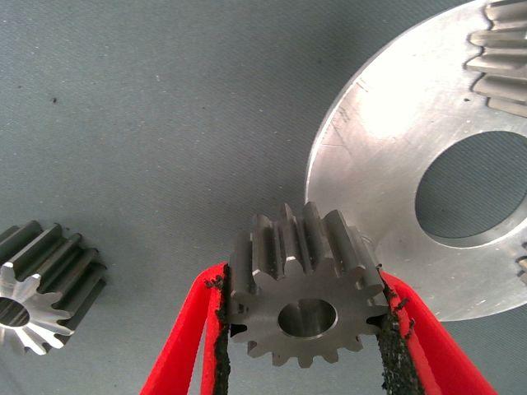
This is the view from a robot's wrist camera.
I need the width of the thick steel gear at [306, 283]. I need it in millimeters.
37 mm

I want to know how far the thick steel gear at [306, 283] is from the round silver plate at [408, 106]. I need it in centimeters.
7.6 cm

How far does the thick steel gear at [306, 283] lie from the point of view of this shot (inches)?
3.0 in

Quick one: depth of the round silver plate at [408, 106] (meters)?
0.113 m

